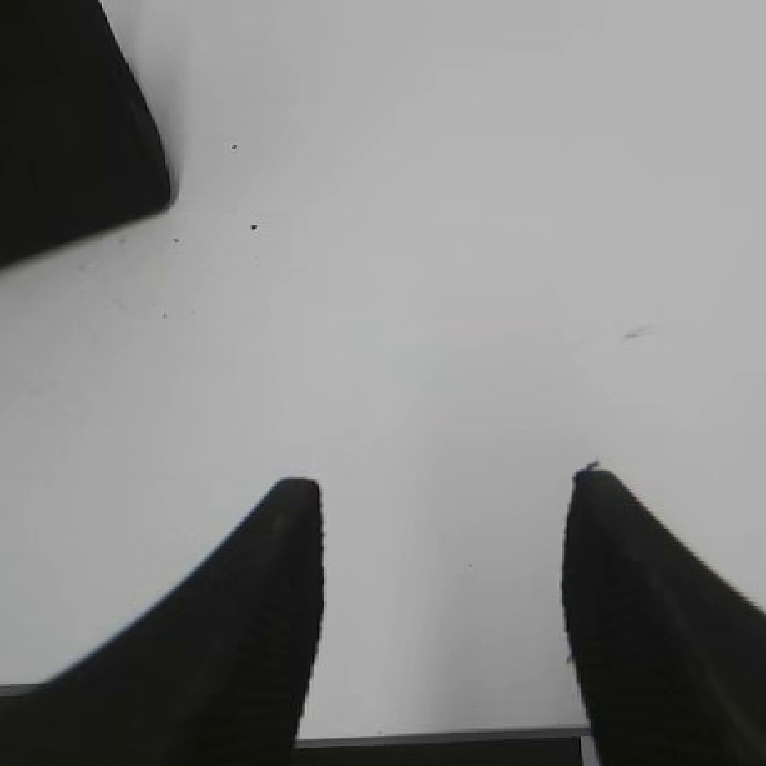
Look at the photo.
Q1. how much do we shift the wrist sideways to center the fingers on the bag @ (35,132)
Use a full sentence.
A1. The left-right offset of the bag @ (35,132) with respect to the end effector is 0.172 m to the left.

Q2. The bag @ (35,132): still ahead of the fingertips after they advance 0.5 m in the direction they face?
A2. no

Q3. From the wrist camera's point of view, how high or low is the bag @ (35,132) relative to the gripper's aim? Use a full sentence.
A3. The vertical component of the bag @ (35,132)'s offset from the gripper axis, in the wrist image, is 0.019 m up.

